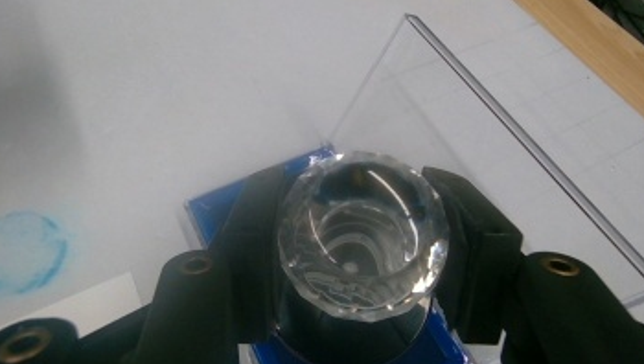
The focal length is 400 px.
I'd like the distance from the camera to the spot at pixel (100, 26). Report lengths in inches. 11.1 in
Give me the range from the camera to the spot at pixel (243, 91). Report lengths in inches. 10.4 in
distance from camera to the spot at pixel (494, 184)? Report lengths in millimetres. 243 mm
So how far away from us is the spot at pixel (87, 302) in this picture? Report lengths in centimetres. 19.0 cm
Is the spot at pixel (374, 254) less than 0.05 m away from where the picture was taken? no
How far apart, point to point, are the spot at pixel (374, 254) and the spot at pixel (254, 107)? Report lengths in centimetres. 18.9 cm
